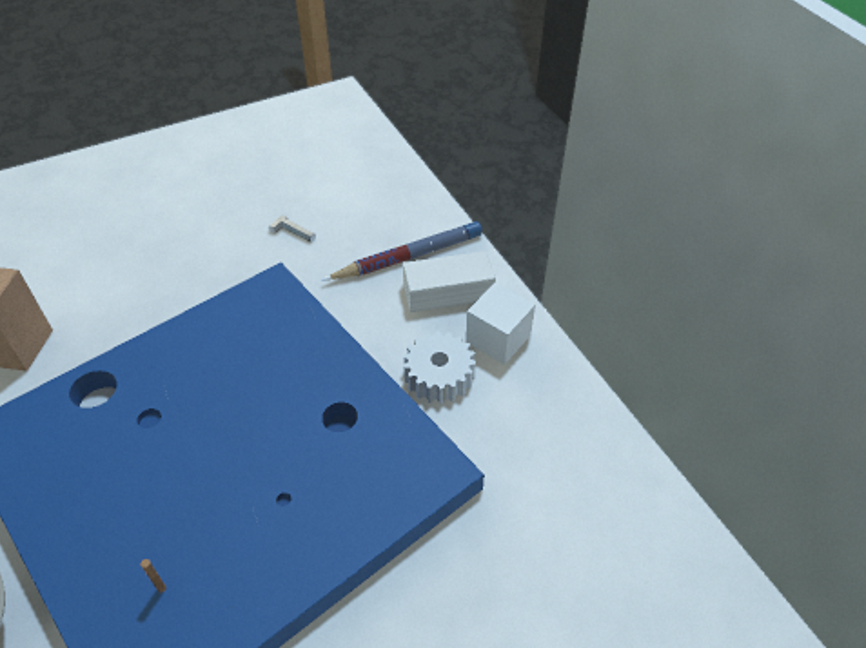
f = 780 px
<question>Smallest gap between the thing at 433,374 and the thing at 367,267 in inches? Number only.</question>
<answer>3.0</answer>
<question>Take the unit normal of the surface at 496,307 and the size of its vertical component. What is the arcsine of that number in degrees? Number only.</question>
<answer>90</answer>
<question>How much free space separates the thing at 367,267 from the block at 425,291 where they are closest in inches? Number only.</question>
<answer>0.7</answer>
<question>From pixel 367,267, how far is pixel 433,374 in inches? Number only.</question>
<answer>4.3</answer>
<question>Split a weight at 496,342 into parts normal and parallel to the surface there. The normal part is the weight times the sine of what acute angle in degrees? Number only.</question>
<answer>0</answer>
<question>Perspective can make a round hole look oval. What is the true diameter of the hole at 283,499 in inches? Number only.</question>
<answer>0.3</answer>
